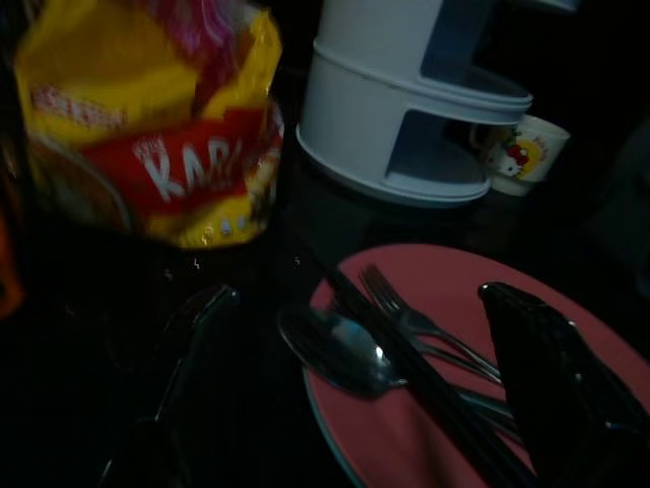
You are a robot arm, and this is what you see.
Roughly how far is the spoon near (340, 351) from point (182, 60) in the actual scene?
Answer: 7.4 in
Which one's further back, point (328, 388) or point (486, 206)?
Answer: point (486, 206)
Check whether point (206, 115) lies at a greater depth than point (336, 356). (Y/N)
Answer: Y
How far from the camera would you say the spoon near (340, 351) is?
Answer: 8.2 in
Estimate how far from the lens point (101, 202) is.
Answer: 9.8 in
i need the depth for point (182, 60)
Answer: 9.5 in
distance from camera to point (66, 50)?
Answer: 8.6 in
